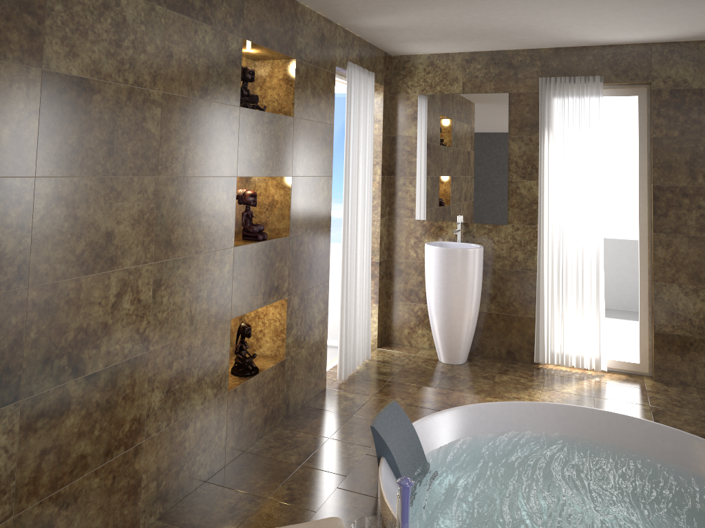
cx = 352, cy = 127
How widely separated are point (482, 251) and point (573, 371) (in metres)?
1.10

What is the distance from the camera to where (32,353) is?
194cm

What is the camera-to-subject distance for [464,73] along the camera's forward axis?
503cm

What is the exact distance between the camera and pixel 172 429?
2573 mm

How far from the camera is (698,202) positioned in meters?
4.30

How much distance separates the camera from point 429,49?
4994 millimetres

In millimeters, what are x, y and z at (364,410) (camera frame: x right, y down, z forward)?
(74, 1745, 3667)

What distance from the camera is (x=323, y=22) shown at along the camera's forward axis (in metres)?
3.98

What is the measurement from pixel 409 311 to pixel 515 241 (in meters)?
1.09

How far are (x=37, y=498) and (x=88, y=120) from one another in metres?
1.27

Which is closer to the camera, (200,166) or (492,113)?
(200,166)

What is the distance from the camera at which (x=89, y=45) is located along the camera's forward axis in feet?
7.07

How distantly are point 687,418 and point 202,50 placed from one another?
3.63 metres

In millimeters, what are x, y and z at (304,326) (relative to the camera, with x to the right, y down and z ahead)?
(-299, 1251, 3723)

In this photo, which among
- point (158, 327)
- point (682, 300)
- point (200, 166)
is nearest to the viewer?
point (158, 327)

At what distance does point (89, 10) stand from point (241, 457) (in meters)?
2.31

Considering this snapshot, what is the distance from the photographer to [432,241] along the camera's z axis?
16.5 ft

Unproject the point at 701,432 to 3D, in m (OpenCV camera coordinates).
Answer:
(2.04, 1.79, 3.47)

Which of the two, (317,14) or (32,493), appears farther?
(317,14)

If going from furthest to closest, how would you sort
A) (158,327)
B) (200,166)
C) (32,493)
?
1. (200,166)
2. (158,327)
3. (32,493)

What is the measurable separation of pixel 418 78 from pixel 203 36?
272 centimetres

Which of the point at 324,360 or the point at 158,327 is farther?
the point at 324,360

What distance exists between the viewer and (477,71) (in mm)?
4991
